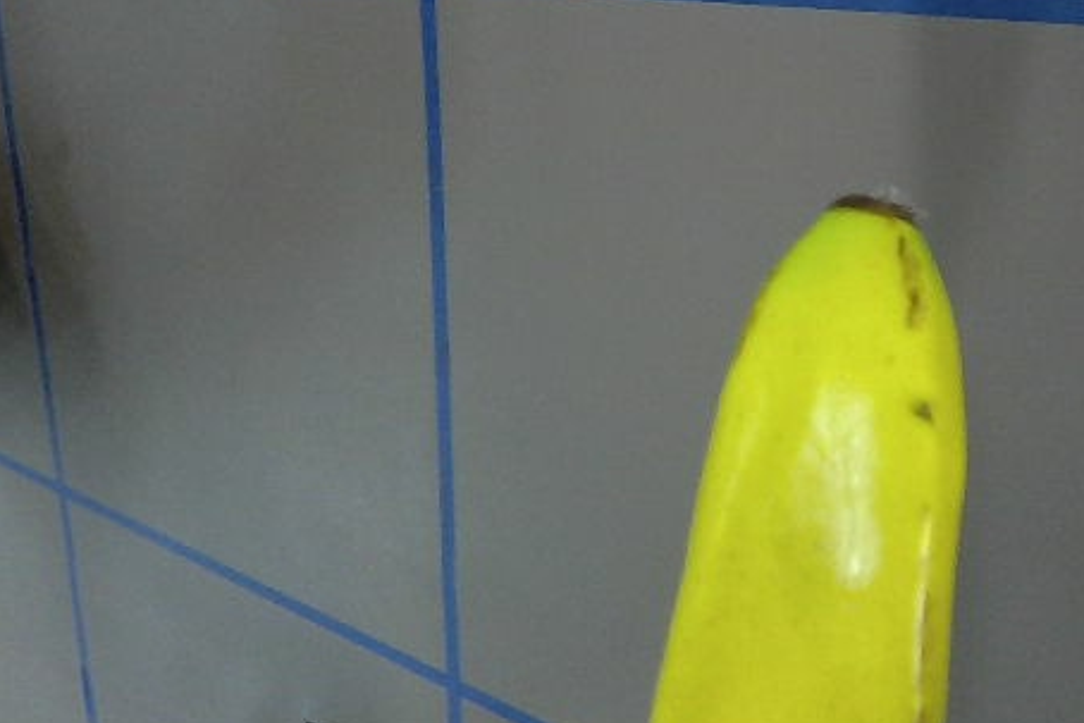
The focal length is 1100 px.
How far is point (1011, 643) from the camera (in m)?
0.436
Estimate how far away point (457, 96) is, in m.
0.530
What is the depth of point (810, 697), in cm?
13.3
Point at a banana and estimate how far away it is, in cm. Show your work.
Position in the image: (803, 683)
Edge pixels: (697, 495), (958, 538)
Size in pixels = √((958 − 697)² + (538 − 495)²) = 265 px
True size ≈ 3.5 cm
Distance from the camera = focal length × true size ÷ size in pixels = 1100 × 3.5 ÷ 265 = 14.5 cm
